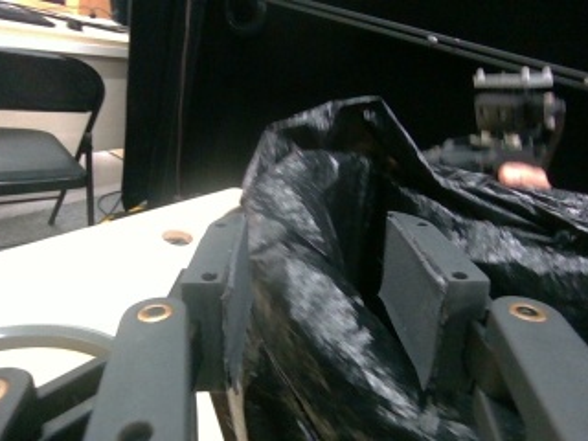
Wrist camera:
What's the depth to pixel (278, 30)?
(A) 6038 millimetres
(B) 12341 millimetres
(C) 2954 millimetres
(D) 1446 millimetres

(D)

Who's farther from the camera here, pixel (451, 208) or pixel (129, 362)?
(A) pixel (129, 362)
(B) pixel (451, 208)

(B)

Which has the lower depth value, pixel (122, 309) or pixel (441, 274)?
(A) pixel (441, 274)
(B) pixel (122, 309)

(A)

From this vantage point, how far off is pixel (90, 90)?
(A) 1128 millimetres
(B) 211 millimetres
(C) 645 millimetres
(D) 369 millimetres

(A)

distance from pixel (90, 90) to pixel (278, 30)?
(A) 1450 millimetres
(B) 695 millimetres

(B)

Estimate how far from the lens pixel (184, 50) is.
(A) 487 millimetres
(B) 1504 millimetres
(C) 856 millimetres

(B)

